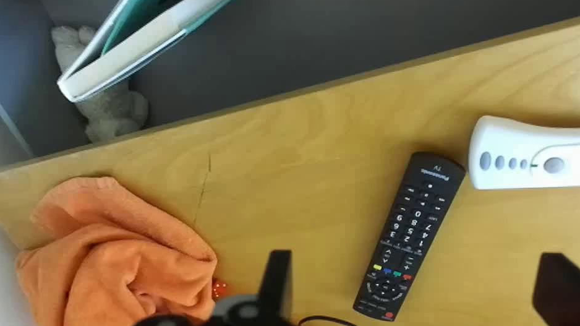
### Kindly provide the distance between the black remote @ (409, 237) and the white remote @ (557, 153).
about 14.8 cm

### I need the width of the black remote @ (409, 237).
about 4.8 cm

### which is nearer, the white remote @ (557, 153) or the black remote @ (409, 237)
the white remote

